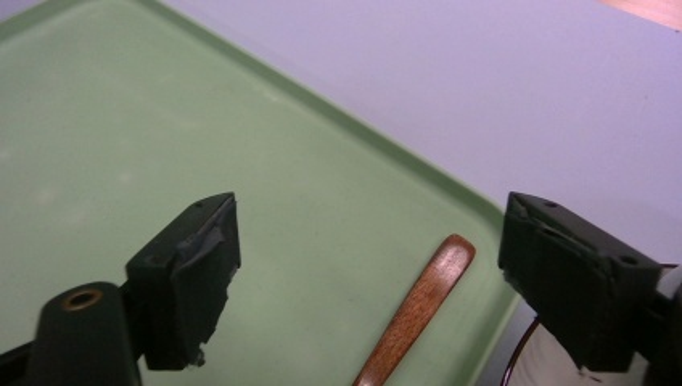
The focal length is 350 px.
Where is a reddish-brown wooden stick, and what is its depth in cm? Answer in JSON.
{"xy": [452, 256], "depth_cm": 17.0}
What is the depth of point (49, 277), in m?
0.17
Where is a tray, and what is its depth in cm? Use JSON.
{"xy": [152, 123], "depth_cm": 21.7}
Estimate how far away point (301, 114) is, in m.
0.22
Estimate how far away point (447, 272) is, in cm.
16.6
